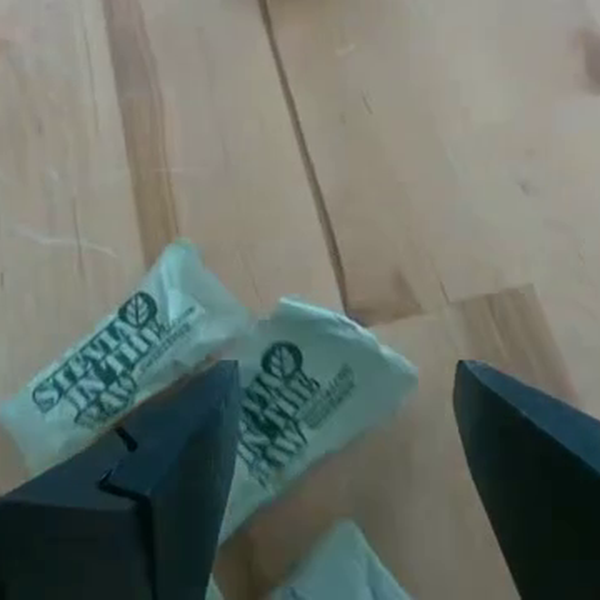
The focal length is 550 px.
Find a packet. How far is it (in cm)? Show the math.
Position in the image: (180, 317)
Edge pixels: (12, 437), (218, 279)
Size in the image = √((218 − 12)² + (437 − 279)²) = 260 px
Physical size ≈ 5.7 cm
Distance = focal length × physical size / size in the image = 550 × 5.7 / 260 = 12.1 cm
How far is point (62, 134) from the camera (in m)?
0.143
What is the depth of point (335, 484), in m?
0.115
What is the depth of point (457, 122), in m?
0.139
